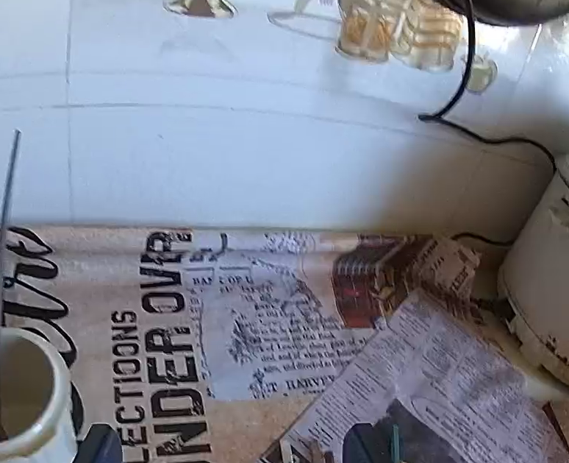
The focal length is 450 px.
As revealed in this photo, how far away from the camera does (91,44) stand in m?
0.306

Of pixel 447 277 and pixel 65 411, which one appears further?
pixel 447 277

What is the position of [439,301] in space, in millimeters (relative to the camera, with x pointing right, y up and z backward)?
(191, -79, -525)

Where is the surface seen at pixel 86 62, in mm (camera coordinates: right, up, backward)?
(-148, 138, -314)

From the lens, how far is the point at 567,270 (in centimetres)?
42.7

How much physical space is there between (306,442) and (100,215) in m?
0.274

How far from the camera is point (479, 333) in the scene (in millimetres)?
498

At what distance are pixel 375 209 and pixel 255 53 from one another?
225 mm

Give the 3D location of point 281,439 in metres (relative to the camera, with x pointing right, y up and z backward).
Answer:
(0.000, -0.161, -0.328)

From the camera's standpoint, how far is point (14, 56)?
286mm

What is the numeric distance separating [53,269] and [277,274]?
233 millimetres

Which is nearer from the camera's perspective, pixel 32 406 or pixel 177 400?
pixel 32 406

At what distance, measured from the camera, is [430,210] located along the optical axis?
1.723 feet

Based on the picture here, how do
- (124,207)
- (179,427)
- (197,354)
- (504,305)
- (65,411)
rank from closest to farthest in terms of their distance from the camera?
(65,411) < (179,427) < (197,354) < (124,207) < (504,305)

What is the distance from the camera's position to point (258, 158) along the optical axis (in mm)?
420

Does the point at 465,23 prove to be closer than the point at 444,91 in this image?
Yes

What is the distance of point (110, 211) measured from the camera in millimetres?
401

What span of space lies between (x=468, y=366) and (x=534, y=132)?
0.297 metres

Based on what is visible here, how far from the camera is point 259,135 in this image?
40.4 centimetres

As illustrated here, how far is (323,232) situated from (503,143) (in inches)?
9.82

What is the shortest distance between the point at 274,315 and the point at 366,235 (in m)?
0.140

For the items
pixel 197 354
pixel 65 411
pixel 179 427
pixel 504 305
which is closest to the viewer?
pixel 65 411

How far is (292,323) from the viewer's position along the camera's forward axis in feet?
1.416
